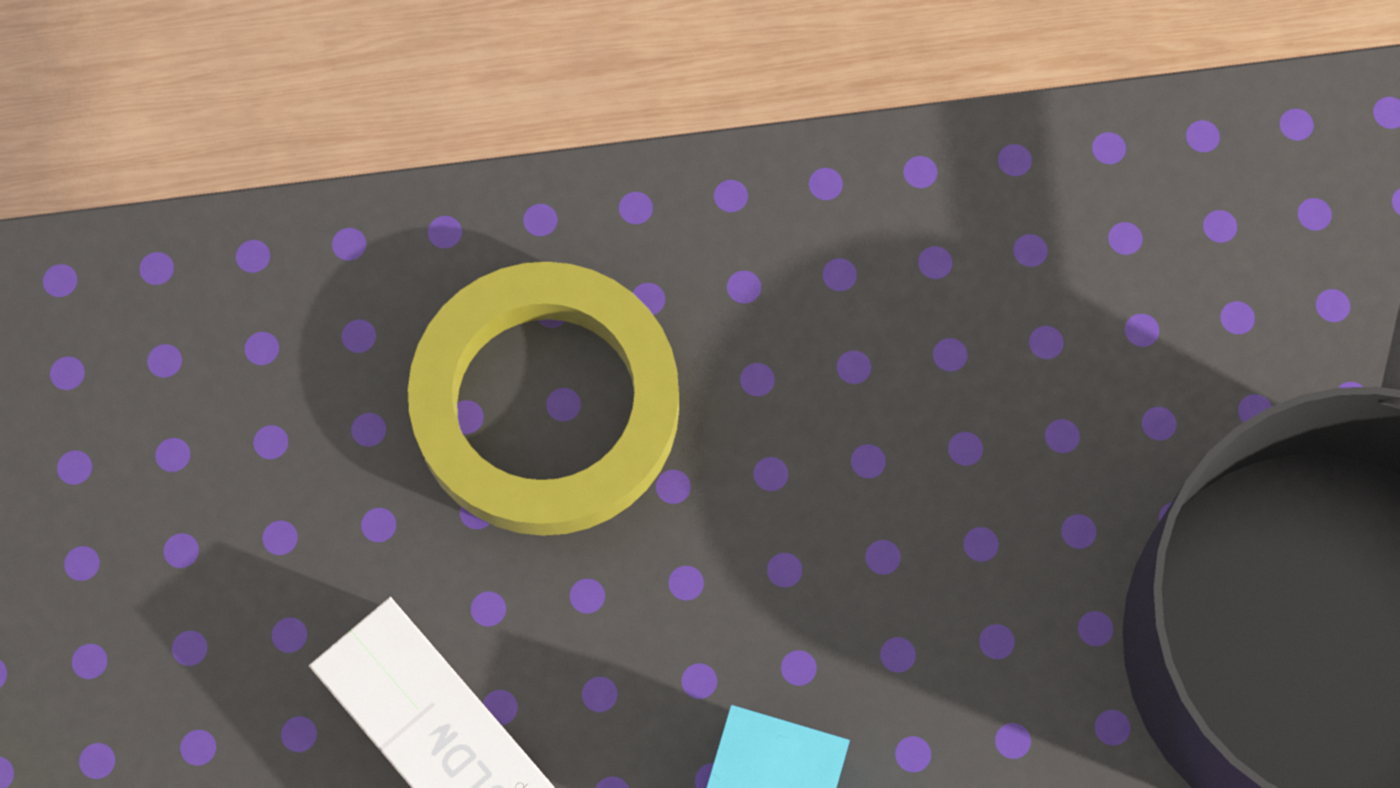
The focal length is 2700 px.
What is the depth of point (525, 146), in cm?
209.4
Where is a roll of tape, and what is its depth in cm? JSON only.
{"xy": [506, 310], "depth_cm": 113.1}
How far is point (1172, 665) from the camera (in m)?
1.02
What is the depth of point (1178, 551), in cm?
112.6
